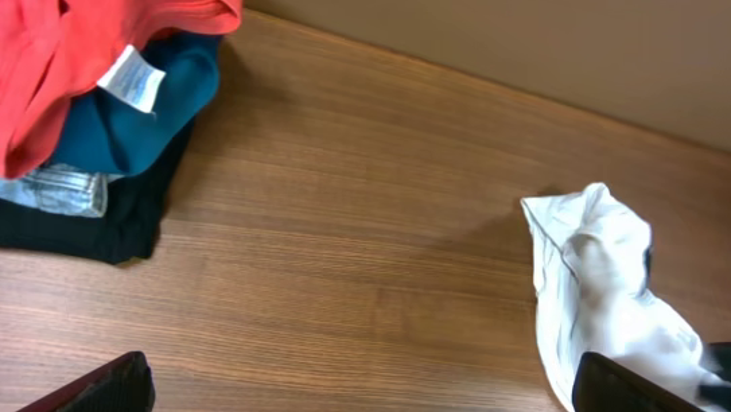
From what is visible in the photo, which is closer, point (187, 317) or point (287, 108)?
point (187, 317)

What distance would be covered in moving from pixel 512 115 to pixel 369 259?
0.269 metres

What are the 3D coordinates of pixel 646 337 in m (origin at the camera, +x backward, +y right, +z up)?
(-0.377, 0.248, -0.116)

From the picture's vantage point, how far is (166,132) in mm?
340

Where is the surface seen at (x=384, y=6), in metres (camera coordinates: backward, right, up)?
(-0.464, 0.020, 0.210)

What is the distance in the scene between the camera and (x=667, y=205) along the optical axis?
1.893 feet

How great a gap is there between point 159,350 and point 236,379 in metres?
0.067

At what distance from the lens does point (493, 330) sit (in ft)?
1.473

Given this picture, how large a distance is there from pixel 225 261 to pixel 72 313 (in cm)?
12.5

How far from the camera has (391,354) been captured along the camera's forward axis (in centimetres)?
41.1

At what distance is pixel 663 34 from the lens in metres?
0.453

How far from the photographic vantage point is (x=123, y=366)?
8.4cm

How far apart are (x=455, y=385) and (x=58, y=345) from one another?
0.346m

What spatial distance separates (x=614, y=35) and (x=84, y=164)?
0.512 metres

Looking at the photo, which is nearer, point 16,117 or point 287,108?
point 16,117

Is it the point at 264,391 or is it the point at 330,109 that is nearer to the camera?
the point at 264,391

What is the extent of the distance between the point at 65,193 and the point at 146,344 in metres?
0.135

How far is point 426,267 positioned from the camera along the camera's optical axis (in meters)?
0.450

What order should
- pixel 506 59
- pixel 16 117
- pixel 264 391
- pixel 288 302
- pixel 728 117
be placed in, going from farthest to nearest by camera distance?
pixel 728 117, pixel 506 59, pixel 288 302, pixel 264 391, pixel 16 117

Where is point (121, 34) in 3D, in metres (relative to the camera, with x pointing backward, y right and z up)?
(-0.288, -0.160, 0.112)

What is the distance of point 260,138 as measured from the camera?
1.455 feet

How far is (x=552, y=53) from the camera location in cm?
49.8

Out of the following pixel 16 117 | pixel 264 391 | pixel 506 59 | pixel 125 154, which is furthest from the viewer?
pixel 506 59
